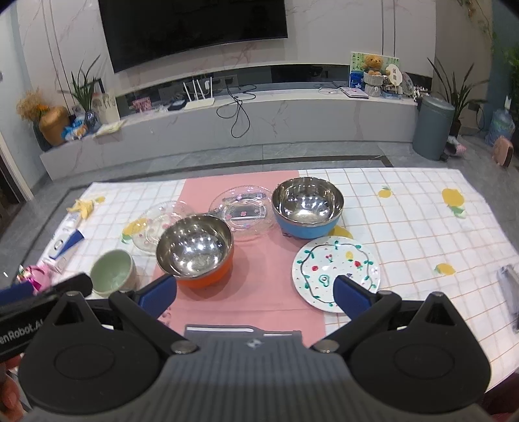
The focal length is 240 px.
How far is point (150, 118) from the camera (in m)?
1.43
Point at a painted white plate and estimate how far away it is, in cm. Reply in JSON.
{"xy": [328, 257], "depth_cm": 40.8}
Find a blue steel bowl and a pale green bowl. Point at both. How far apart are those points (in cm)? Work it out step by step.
Blue steel bowl: pixel (307, 205), depth ~ 45.4 cm
Pale green bowl: pixel (112, 273), depth ~ 40.4 cm
Difference across the image ~ 39.5 cm
Depth difference = 45.4 - 40.4 = 5.0 cm
Distance = sqrt(difference across the image**2 + depth difference**2) = sqrt(39.5**2 + 5.0**2) = 39.8 cm
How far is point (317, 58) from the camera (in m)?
1.36
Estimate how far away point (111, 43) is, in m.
1.12
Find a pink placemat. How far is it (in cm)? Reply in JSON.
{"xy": [260, 296], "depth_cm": 37.3}
